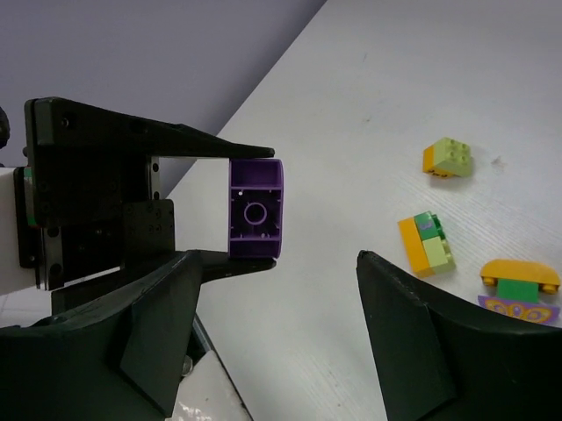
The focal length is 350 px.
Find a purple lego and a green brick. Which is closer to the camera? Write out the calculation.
Purple lego: pixel (256, 179), depth ≈ 20.6 cm
Green brick: pixel (510, 289), depth ≈ 32.1 cm
Depths: 20.6 < 32.1
Closer to the camera: purple lego
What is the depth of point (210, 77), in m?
0.708
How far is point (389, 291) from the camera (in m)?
0.102
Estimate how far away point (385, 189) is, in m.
0.466
